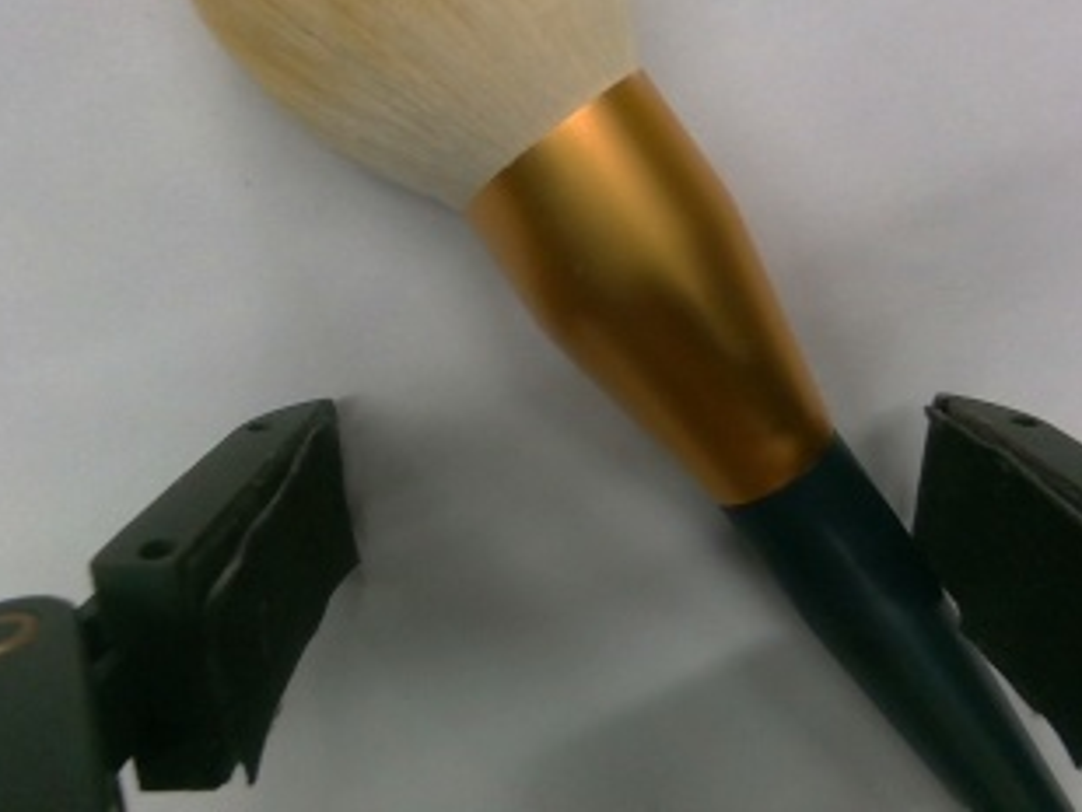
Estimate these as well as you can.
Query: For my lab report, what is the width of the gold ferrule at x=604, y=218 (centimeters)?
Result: 2.1 centimeters.
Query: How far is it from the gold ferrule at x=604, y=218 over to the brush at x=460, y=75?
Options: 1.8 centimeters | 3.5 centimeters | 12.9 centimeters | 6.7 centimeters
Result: 1.8 centimeters
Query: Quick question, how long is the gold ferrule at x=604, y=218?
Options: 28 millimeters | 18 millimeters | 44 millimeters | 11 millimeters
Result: 44 millimeters
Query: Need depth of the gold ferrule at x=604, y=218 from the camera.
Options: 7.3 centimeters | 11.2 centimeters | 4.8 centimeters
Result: 7.3 centimeters
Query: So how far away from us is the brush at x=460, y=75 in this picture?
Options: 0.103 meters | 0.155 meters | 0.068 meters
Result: 0.068 meters
